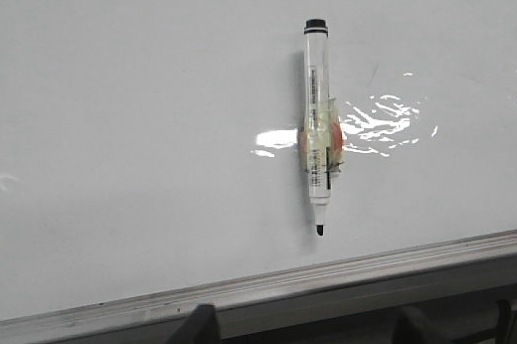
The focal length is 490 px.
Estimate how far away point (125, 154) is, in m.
0.318
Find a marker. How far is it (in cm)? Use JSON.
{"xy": [317, 64], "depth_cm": 30.7}
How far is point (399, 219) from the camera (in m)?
0.350
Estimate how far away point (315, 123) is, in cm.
31.1
